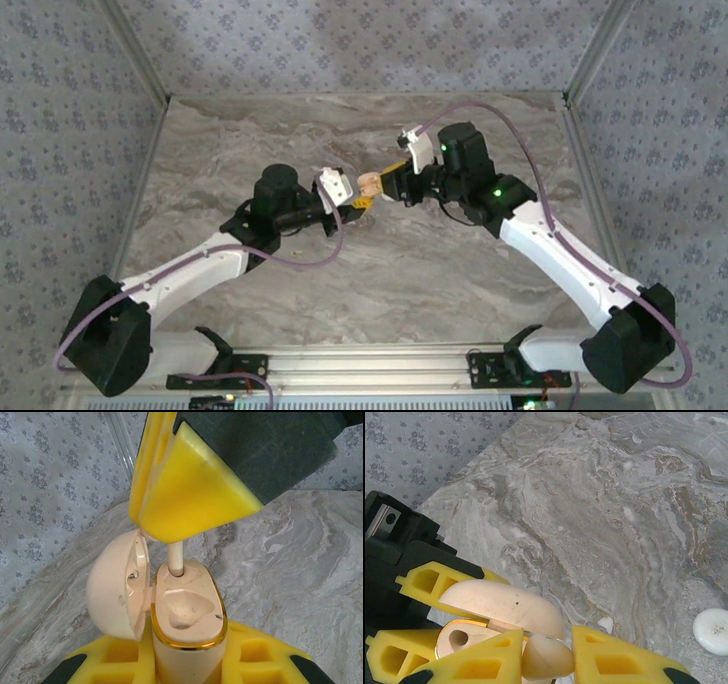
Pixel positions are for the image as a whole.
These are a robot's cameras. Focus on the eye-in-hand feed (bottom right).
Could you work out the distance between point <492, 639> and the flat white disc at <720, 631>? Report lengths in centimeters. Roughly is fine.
~29cm.
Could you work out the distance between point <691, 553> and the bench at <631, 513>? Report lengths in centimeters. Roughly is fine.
~11cm.
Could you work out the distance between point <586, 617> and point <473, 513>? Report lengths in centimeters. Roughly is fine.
~33cm.
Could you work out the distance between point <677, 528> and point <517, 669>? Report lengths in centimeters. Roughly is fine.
~37cm.
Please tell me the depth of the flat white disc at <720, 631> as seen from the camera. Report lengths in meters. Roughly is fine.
~0.28m.
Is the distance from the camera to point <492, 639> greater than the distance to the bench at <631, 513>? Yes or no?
No.
